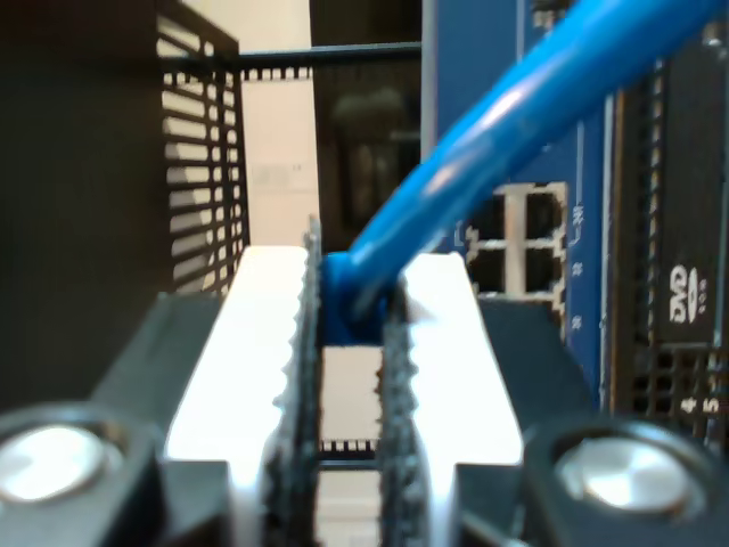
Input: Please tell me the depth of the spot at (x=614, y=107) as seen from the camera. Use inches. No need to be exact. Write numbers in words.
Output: seven inches
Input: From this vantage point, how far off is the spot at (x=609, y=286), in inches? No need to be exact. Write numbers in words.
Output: seven inches
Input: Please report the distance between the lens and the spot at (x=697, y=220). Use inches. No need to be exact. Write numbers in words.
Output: seven inches
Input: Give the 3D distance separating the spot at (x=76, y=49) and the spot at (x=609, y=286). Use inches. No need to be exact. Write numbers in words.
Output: ten inches
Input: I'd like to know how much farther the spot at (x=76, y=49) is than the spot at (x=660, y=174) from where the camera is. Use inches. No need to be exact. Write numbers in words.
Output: six inches
